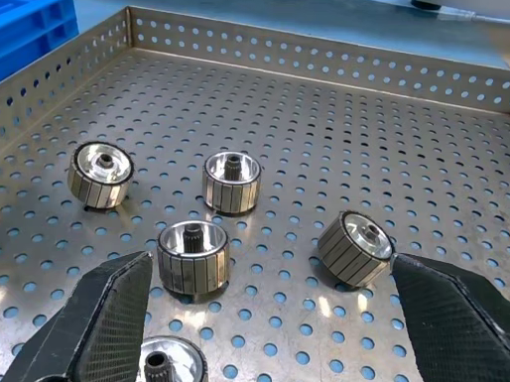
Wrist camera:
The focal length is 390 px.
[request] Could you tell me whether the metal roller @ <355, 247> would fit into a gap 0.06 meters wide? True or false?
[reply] true
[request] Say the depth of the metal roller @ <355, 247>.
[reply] 19.6 centimeters
